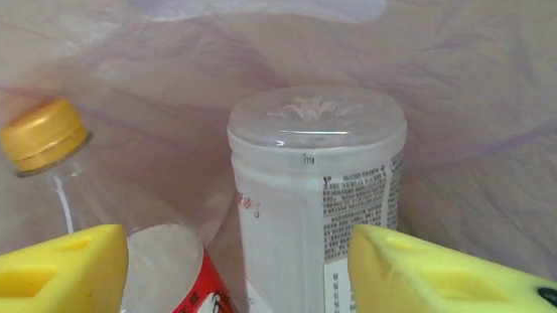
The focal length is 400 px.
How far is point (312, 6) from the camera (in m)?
0.134
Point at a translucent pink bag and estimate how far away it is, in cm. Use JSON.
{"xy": [255, 3], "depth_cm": 14.8}
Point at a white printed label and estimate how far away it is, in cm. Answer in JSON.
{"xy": [315, 194], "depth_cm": 13.7}
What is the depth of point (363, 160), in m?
0.133
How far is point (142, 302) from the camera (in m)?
0.161
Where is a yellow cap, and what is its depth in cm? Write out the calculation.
Location: (43, 136)
Edge pixels: (28, 111), (58, 161)
Size in pixels = sqrt((58 - 28)^2 + (161 - 111)^2) = 58 px
Real size: about 2.4 cm
Depth = focal length * real size / size in pixels = 400 * 2.4 / 58 = 16.6 cm
